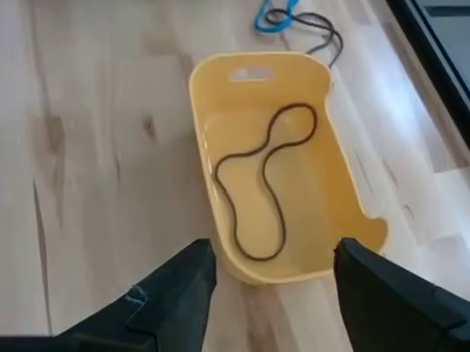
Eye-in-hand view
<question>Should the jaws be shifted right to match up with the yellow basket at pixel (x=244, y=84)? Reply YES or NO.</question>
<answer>NO</answer>
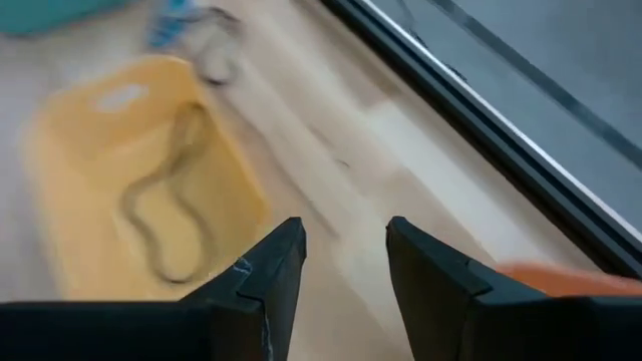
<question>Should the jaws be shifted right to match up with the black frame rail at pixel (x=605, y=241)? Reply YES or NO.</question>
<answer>YES</answer>
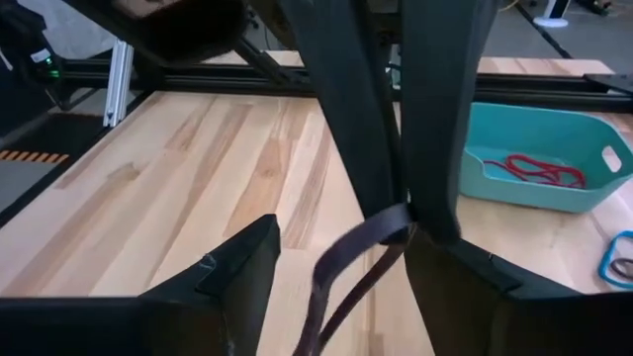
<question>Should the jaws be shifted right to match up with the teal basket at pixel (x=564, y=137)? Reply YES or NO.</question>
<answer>YES</answer>
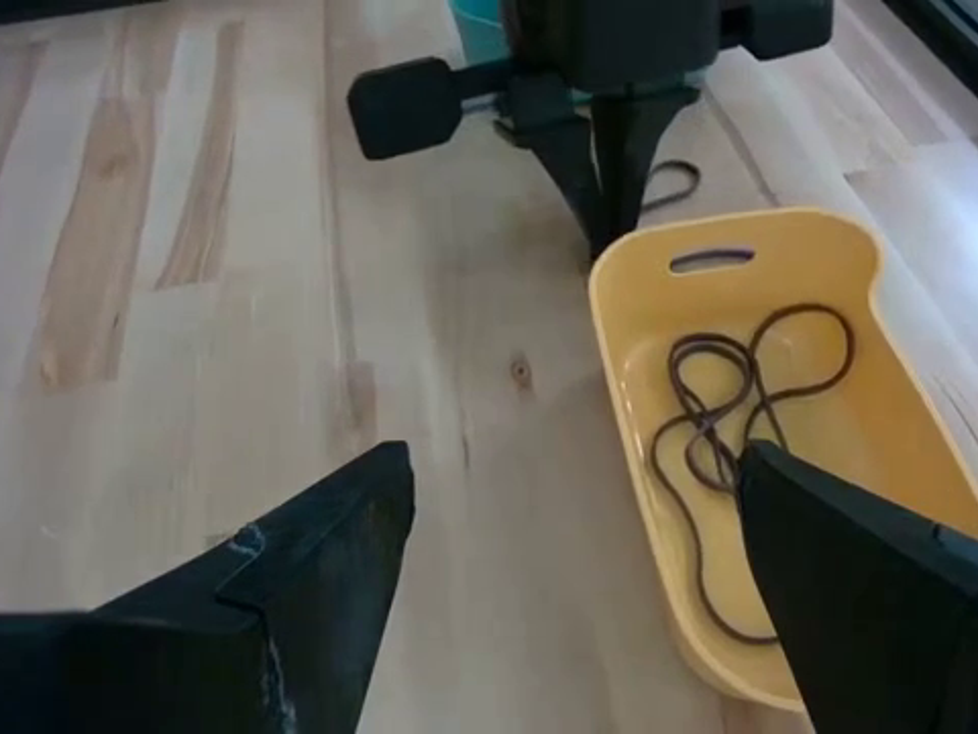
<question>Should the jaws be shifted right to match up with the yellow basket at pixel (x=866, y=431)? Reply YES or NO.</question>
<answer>YES</answer>
